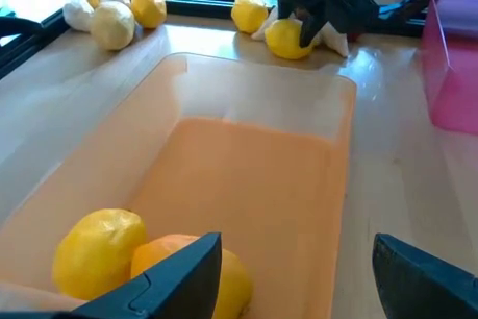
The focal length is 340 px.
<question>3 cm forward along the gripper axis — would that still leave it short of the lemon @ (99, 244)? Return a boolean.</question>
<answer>true</answer>
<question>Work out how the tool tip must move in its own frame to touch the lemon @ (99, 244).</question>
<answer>left 4.3 in, down 1.6 in, forward 3.0 in</answer>
